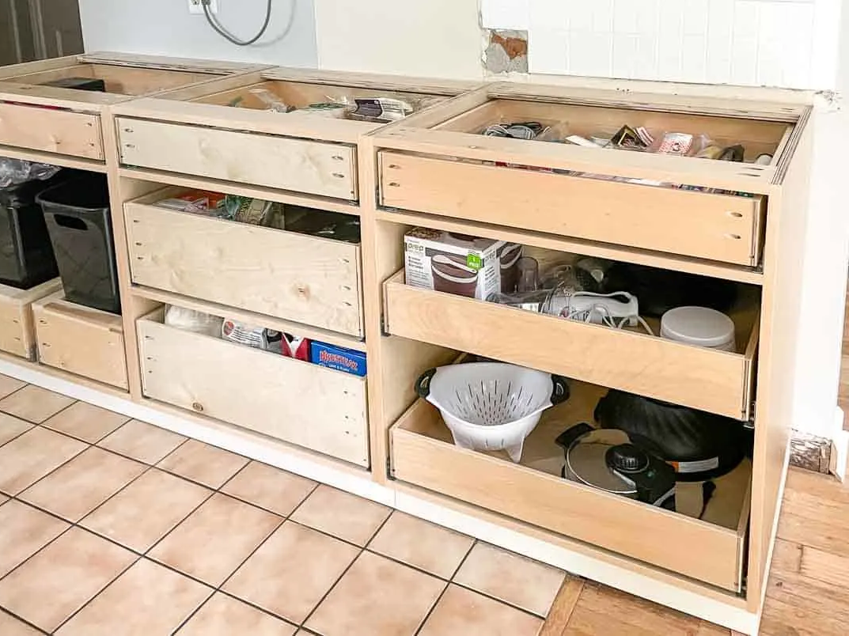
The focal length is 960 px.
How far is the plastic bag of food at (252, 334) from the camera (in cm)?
222.1
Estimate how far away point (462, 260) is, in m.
1.88
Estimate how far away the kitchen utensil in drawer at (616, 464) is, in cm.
184.3
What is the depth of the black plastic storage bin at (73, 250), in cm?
245.1
